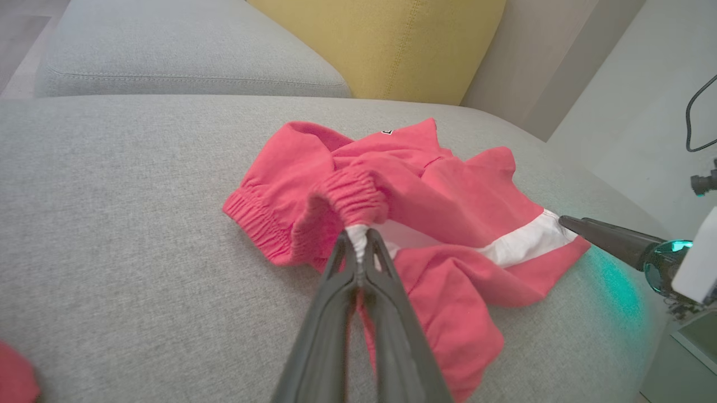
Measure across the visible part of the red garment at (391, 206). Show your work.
Real size ≈ 20.0 cm
Endpoints: (284, 126), (523, 305)
Size in the image = √((523 − 284)² + (305 − 126)²) = 299 px
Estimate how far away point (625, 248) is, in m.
0.215
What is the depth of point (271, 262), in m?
0.152
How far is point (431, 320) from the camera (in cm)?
10.4
